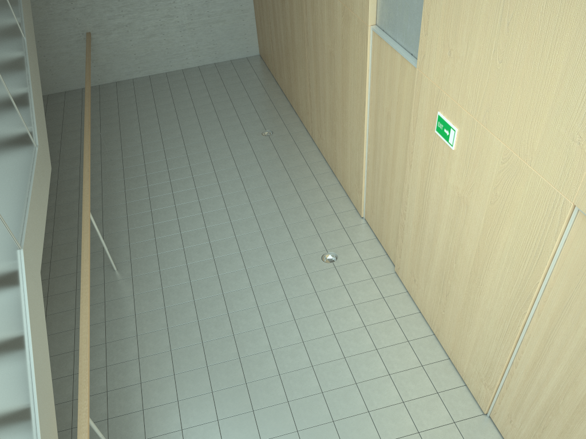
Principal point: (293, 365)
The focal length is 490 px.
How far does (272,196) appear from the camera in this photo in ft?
21.2

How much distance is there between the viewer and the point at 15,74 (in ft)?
13.9

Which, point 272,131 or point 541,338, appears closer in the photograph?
point 541,338

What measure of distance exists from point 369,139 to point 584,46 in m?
3.14

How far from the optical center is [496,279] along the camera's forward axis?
135 inches

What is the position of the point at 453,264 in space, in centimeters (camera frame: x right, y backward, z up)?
(132, -399, 82)

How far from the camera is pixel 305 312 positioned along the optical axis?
5.07 m

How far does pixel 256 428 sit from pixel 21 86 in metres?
3.70

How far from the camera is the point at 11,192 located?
3466 mm

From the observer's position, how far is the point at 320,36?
5805 mm

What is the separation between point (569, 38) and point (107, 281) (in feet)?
15.9

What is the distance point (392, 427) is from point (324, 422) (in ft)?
1.89

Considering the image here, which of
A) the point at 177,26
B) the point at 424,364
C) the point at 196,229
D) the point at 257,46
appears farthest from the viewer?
the point at 257,46

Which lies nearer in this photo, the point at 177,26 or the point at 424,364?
the point at 424,364

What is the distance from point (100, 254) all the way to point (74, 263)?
12.8 inches

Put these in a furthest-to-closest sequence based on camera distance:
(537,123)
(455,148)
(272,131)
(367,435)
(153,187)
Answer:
(272,131) → (153,187) → (367,435) → (455,148) → (537,123)

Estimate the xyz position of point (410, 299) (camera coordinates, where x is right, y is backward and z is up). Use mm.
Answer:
(1226, -5067, 685)

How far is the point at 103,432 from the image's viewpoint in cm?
432

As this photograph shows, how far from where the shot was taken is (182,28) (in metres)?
9.02

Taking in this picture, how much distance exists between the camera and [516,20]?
8.56 feet

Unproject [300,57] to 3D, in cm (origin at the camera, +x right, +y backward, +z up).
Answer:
(11, -685, 434)

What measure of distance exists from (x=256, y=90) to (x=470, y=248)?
6.65 metres

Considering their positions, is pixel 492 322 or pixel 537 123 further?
pixel 492 322
